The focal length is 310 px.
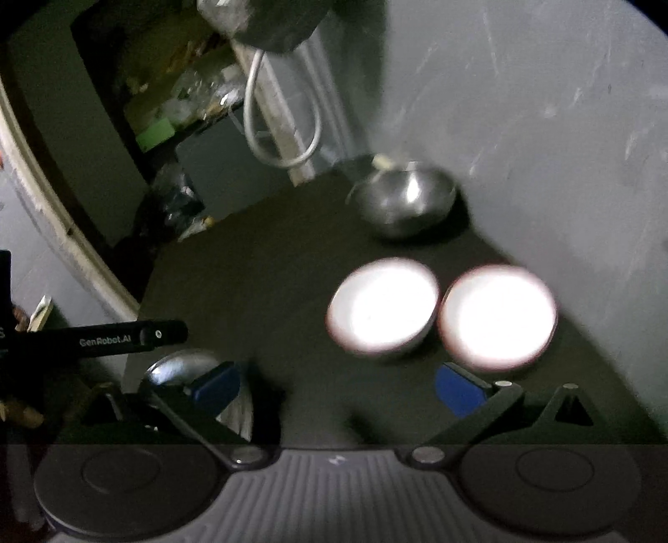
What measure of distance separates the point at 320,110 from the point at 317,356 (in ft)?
1.913

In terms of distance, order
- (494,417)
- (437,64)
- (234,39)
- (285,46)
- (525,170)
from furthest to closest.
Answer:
(285,46) → (234,39) → (437,64) → (525,170) → (494,417)

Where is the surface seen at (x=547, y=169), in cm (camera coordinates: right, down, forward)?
(15.2, -8.7, 17.6)

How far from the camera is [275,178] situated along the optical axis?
1.146m

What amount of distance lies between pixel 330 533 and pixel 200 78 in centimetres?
207.0

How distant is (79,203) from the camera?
0.736 metres

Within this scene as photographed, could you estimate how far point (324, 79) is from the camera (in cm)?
57.8

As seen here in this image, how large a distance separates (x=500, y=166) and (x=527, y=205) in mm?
42

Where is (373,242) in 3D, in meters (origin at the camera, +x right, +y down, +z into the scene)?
(0.041, -0.056, 0.363)

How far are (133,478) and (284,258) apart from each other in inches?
14.52

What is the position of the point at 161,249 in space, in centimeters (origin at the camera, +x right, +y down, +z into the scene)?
(-101.2, -22.8, 156.1)

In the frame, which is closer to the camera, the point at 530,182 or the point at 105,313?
the point at 530,182

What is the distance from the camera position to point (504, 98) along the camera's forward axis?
17.8 centimetres

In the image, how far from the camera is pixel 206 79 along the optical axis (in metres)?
1.426

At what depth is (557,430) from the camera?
2.22 inches

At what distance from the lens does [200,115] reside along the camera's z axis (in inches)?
58.28

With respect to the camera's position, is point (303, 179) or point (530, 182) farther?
point (303, 179)

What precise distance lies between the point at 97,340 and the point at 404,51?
1.270ft

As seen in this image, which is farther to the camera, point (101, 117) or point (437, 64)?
point (101, 117)

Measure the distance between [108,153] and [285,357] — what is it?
1866mm

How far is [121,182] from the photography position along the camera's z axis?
141.8 centimetres

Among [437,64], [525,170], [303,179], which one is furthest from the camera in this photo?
[303,179]

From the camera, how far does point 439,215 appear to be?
29.8 centimetres
